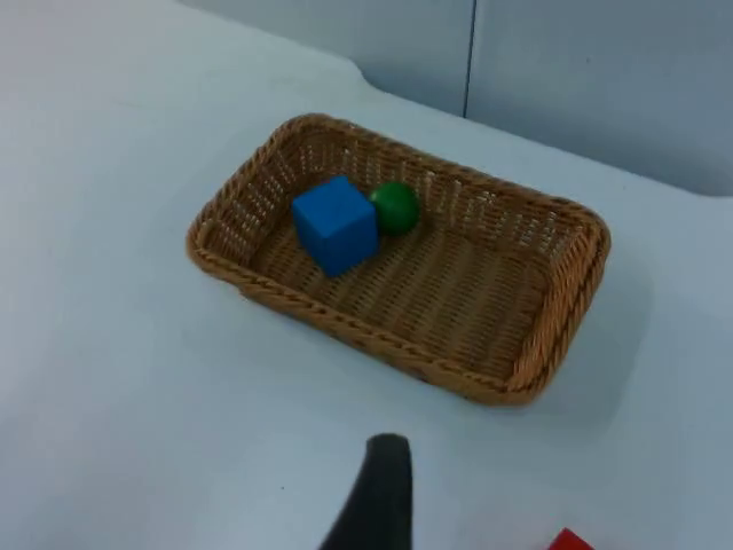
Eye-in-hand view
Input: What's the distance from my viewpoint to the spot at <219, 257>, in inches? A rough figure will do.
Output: Roughly 21 inches.
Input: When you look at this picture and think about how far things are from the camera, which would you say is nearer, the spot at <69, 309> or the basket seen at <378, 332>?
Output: The basket seen at <378, 332>.
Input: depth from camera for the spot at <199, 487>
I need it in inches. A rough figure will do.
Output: Roughly 19 inches.
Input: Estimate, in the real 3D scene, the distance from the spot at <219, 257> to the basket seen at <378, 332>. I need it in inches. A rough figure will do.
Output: Roughly 5 inches.
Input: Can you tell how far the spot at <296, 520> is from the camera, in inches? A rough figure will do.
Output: Roughly 19 inches.
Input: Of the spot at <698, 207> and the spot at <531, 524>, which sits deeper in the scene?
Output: The spot at <698, 207>.
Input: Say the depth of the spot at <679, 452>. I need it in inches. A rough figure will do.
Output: Roughly 20 inches.
